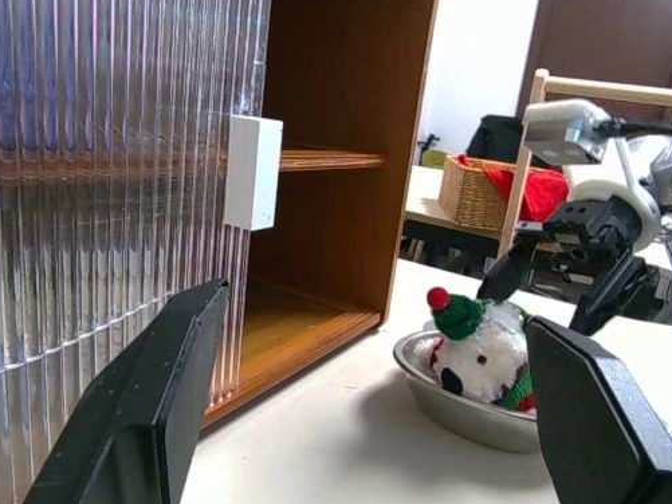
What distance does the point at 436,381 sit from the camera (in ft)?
1.214

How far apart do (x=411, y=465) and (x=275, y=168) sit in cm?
20.4

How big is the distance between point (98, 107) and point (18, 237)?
0.062m

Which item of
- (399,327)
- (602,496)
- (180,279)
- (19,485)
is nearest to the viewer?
(602,496)

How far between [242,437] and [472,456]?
0.504 ft

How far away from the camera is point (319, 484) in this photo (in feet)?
1.001

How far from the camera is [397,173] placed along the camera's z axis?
477 millimetres

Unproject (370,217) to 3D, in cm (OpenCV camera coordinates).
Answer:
(3.3, -3.2, 49.9)

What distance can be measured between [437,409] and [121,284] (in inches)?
9.12

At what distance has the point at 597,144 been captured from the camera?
1.039ft

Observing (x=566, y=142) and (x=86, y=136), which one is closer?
(x=86, y=136)

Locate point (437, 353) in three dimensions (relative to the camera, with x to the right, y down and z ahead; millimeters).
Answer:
(73, 72, 373)

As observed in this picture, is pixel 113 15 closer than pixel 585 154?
Yes

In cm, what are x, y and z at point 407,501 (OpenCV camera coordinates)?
(4.1, 14.5, 29.9)

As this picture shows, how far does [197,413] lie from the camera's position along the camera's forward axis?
8.6cm

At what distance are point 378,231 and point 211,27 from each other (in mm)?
272

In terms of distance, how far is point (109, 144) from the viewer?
9.02 inches

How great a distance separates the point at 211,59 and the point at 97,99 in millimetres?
68

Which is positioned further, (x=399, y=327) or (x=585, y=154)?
(x=399, y=327)

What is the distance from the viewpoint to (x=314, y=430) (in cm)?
35.6

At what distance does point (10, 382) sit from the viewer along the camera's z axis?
0.211 meters

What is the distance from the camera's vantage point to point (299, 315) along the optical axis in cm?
49.4

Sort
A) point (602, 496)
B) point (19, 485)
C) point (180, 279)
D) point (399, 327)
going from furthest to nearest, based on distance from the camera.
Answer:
1. point (399, 327)
2. point (180, 279)
3. point (19, 485)
4. point (602, 496)
